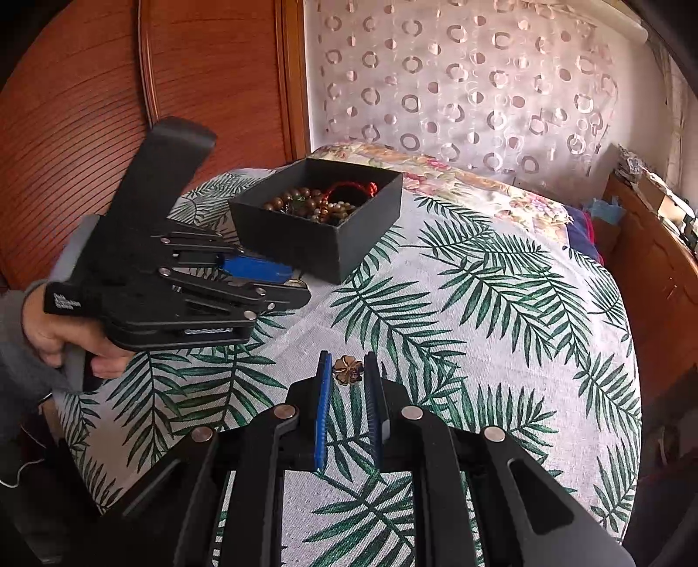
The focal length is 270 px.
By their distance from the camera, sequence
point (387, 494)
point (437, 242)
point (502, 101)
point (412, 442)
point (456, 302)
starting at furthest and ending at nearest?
point (502, 101) > point (437, 242) > point (456, 302) > point (387, 494) > point (412, 442)

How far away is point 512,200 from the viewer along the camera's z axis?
0.996 metres

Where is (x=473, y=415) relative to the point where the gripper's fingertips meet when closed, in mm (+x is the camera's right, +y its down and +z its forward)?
(77, 39, 13)

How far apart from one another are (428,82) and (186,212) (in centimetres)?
194.5

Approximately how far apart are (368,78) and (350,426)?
7.443 feet

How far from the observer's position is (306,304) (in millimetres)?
204

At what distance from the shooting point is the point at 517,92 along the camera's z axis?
3.783 ft

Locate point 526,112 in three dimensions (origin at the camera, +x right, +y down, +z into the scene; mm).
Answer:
(1229, -1255, 1217)

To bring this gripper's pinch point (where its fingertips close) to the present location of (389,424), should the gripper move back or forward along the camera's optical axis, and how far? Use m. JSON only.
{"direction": "back", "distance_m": 0.053}

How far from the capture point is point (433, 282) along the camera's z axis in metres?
0.224

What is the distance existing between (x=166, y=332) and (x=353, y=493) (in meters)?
0.125

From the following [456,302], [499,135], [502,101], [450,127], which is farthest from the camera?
[450,127]

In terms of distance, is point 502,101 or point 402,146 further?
point 402,146

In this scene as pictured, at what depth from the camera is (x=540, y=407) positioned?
13.7 cm

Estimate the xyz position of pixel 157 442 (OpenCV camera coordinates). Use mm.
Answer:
(-129, 101, 127)

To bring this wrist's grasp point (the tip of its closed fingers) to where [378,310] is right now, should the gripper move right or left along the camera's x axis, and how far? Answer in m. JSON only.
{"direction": "right", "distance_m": 0.023}

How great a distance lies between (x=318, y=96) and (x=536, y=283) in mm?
2378

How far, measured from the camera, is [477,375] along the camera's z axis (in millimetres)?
161

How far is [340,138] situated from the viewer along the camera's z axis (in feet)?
6.723

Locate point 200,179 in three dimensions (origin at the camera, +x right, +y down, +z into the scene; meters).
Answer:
(-0.591, -0.460, 0.892)

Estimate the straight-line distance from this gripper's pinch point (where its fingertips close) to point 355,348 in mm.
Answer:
53

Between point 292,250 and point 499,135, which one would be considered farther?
point 499,135

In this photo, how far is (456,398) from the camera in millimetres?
151

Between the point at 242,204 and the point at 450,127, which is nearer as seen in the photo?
the point at 242,204

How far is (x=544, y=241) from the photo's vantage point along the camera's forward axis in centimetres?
27.0

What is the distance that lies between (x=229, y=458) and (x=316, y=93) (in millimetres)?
2506

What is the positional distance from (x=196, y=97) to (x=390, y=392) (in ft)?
3.739
